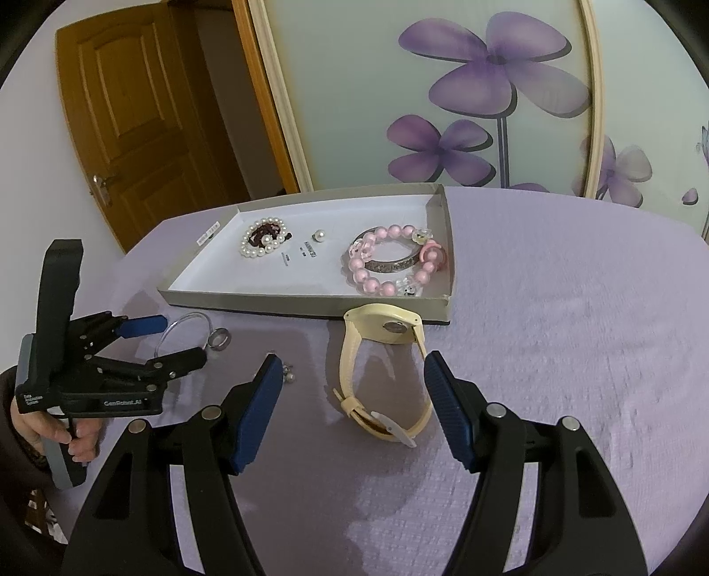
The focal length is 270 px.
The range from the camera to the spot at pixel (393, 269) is 9 inches.
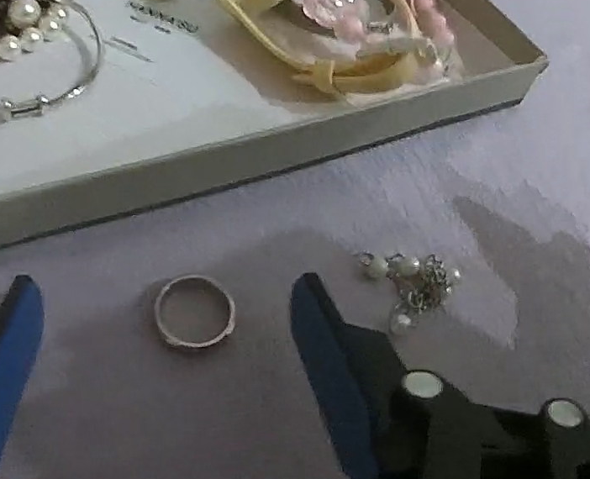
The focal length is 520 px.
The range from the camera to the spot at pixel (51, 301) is 5 inches.
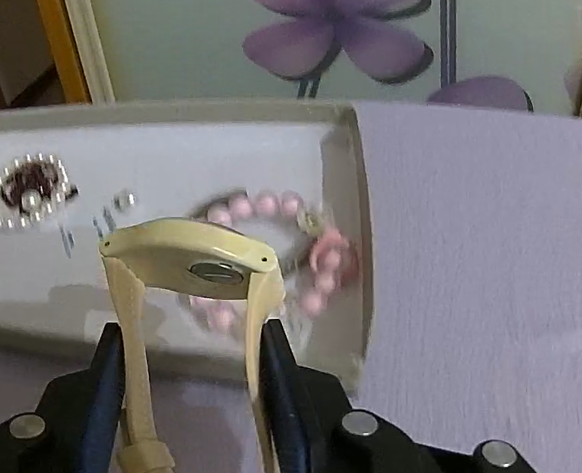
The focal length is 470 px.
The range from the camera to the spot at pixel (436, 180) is 11 inches.
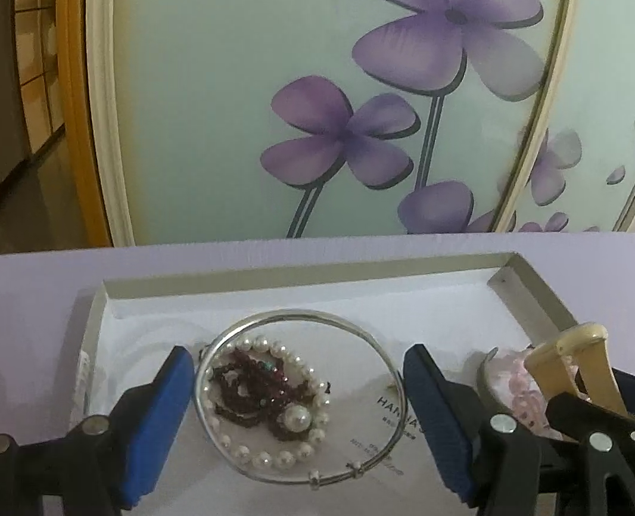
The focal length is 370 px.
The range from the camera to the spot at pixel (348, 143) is 24 inches.
